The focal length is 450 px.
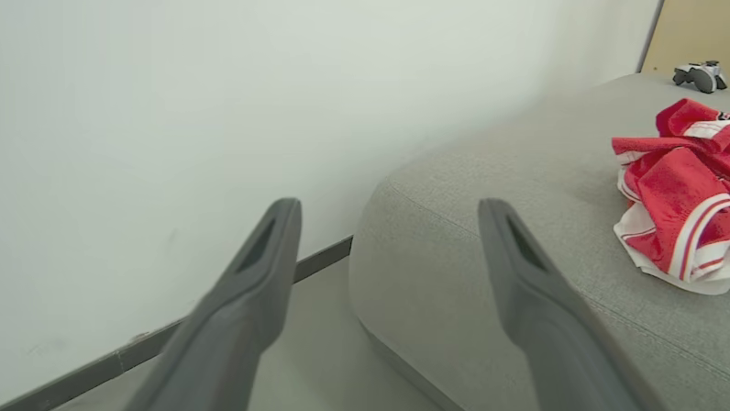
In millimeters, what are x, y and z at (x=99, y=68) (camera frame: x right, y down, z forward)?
(-334, -174, 571)

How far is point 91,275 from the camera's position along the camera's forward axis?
68.8 centimetres

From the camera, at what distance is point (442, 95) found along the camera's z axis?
1.047 m

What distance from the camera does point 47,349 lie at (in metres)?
0.692

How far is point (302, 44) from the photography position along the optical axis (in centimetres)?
74.3

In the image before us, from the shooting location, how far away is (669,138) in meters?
0.453

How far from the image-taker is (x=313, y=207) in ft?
3.047

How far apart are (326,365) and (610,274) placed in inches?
20.09

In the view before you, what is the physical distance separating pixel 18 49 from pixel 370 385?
66.9 centimetres

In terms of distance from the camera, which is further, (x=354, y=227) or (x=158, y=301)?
(x=354, y=227)

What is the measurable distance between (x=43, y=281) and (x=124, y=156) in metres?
0.206

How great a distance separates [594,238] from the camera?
0.481m

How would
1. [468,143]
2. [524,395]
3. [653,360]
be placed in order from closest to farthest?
[653,360] < [524,395] < [468,143]

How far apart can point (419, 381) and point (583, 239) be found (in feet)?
1.118

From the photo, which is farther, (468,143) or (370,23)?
(370,23)

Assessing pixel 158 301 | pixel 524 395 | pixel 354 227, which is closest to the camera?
pixel 524 395

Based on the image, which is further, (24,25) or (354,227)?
(354,227)

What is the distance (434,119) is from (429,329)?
0.617 metres

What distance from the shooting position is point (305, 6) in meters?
0.714

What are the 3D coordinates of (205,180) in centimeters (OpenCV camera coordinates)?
(-25.6, -4.3, 74.2)

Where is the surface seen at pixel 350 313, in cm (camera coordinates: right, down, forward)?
(-2.5, 21.1, 89.3)

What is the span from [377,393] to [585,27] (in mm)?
1312

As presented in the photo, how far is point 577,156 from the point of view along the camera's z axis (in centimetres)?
63.4
